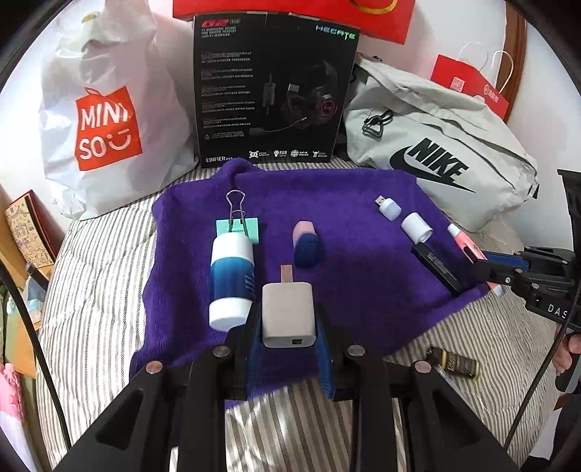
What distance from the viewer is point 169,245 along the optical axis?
178 mm

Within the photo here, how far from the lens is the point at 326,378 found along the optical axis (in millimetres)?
75

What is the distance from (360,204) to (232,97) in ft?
0.720

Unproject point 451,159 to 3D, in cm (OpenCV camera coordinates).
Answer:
(24.1, -13.7, 24.2)

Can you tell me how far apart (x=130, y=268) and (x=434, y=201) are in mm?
429

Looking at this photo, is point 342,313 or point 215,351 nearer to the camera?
point 215,351

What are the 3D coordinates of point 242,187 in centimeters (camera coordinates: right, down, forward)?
(-5.1, -7.3, 24.2)

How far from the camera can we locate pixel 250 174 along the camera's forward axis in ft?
0.794

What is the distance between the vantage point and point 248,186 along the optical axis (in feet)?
0.801

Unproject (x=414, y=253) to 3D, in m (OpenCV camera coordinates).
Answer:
(0.150, 0.001, 0.232)

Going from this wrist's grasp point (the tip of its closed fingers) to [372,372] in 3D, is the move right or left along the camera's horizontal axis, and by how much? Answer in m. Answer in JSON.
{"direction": "right", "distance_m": 0.029}

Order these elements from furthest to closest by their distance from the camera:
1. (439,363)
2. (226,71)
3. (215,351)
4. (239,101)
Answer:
(239,101) > (226,71) > (439,363) > (215,351)

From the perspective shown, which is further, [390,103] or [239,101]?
[390,103]

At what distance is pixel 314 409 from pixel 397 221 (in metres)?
0.239

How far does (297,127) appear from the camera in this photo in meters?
0.286

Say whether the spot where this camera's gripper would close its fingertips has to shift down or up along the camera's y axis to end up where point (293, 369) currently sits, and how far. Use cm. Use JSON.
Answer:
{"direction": "down", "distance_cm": 5.3}

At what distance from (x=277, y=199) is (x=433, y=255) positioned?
0.650ft

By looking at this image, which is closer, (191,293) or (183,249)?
(191,293)

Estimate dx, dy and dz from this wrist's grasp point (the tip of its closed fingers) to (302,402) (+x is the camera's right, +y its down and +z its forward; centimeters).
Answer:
(1.2, 7.8, 1.0)

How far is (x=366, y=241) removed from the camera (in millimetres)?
239

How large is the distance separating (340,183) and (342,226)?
62mm

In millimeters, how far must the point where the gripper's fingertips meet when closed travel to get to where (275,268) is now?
79

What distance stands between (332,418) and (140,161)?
31.3cm

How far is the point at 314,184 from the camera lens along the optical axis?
0.265 meters

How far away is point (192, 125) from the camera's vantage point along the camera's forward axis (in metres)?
0.256

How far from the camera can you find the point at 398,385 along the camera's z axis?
0.062 m

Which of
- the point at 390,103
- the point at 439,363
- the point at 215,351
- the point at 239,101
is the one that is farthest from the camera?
the point at 390,103
